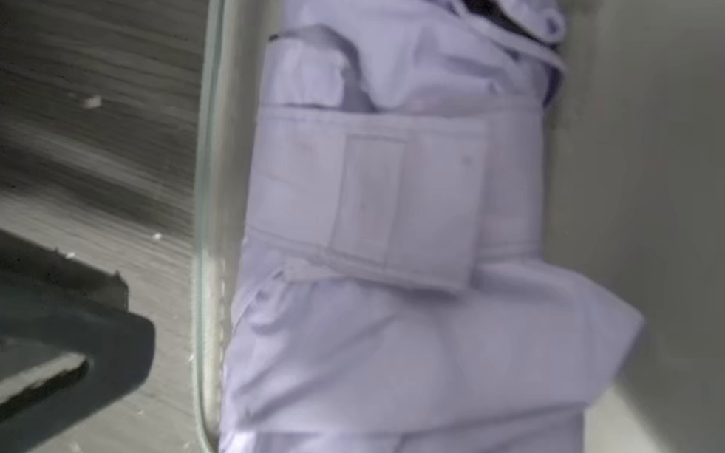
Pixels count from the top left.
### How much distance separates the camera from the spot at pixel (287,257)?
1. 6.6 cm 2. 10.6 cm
2.

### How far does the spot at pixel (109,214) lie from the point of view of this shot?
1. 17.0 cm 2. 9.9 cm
1.

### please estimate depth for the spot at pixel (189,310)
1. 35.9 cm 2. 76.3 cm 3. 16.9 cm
3.

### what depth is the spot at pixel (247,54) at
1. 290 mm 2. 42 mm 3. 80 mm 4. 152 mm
4.

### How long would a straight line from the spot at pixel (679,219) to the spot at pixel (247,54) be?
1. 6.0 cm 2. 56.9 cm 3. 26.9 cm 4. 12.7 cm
4.

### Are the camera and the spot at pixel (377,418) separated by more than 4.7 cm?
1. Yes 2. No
1.

